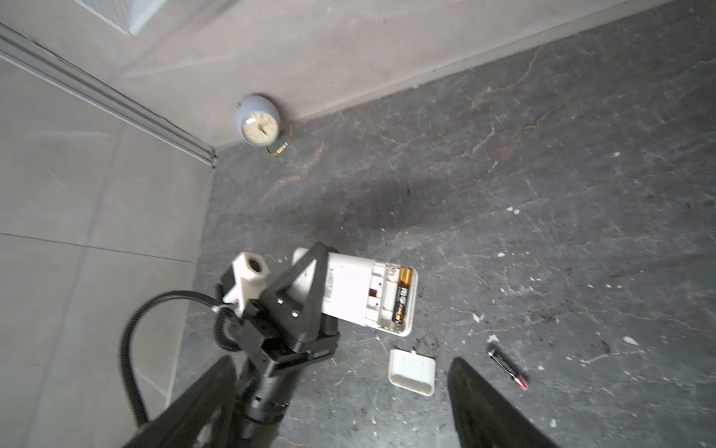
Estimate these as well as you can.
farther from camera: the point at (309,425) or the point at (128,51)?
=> The point at (128,51)
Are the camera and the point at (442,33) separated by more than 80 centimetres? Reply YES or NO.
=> NO
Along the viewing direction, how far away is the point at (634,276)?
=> 24.2 centimetres
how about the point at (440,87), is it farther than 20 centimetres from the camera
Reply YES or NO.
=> YES
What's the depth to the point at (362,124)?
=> 44.8 centimetres
